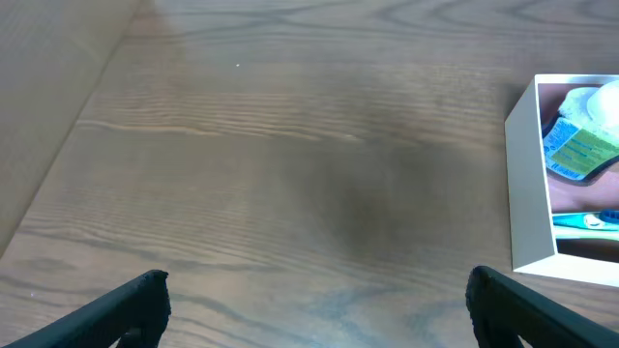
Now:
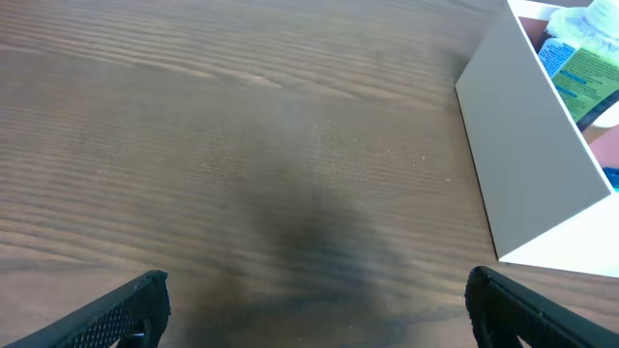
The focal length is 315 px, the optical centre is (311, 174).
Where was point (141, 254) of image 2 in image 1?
[297, 263]
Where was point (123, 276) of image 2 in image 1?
[290, 274]
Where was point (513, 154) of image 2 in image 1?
[525, 203]
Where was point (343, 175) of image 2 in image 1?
[408, 210]
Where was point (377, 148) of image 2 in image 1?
[433, 188]
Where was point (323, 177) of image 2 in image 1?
[394, 212]
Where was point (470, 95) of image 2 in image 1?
[511, 139]
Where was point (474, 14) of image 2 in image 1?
[541, 30]
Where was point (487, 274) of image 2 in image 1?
on the gripper
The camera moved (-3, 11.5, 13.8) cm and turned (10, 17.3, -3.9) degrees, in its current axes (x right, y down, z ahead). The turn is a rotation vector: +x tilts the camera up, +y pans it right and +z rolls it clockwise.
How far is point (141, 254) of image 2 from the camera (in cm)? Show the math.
In image 1: (297, 263)
Lens distortion: small
With the camera's turn undone = (297, 263) rotated by (-10, -17.3, 3.9) degrees = (183, 330)
Disparity in y = 330 − 254 = 76 px
Pixels from centre = 330 − 174 = 156 px
Depth = (focal length × move down − pixels from centre × move ahead) / disparity = (315 × 11.5 − 156 × 13.8) / 76 = (3622.5 − 2152.8) / 76 = 1469.7 / 76 = 19.3 cm
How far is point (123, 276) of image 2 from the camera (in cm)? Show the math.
In image 1: (290, 274)
Lens distortion: small
With the camera's turn undone = (290, 274) rotated by (-10, -17.3, 3.9) degrees = (173, 344)
Disparity in y = 344 − 276 = 68 px
Pixels from centre = 344 − 174 = 170 px
Depth = (focal length × move down − pixels from centre × move ahead) / disparity = (315 × 11.5 − 170 × 13.8) / 68 = (3622.5 − 2346) / 68 = 1276.5 / 68 = 18.8 cm
